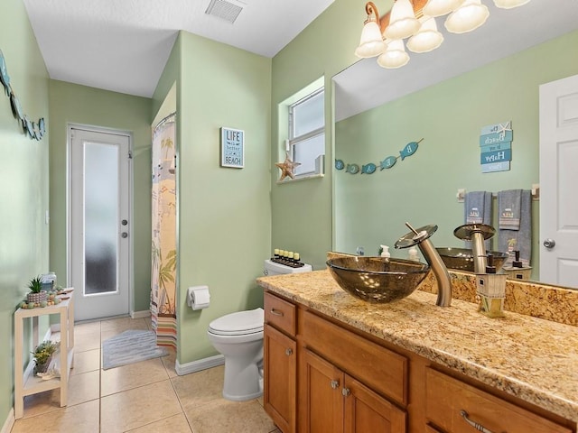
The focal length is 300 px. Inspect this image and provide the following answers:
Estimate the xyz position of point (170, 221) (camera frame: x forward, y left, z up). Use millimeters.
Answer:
(2598, 1044, -44)

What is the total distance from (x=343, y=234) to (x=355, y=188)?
0.31m

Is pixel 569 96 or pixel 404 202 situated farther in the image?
pixel 404 202

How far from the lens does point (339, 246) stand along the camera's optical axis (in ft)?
6.38

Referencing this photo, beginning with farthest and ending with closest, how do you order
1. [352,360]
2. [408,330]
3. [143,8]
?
[143,8], [352,360], [408,330]

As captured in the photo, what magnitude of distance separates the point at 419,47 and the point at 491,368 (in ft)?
4.49

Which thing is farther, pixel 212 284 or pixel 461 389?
pixel 212 284

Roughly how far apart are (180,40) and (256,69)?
2.14 feet

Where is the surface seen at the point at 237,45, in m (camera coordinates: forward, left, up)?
(2.50, 0.44, 1.45)

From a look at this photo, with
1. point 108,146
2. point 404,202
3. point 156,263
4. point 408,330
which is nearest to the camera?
point 408,330

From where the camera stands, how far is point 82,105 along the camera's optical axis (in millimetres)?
3299

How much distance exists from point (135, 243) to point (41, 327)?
4.07 ft

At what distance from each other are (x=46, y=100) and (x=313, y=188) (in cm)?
284

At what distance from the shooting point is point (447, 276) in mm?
1092

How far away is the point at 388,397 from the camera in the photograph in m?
0.91

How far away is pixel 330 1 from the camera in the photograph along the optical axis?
6.45 feet

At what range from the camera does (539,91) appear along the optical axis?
3.25 feet

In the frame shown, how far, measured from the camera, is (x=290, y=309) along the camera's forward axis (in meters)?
1.39

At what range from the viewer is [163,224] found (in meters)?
2.65

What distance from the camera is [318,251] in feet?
6.98

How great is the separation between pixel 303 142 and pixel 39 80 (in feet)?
7.66

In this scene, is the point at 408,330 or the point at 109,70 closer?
the point at 408,330

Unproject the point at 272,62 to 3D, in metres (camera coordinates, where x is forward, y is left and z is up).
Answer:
(2.70, 0.15, 1.41)
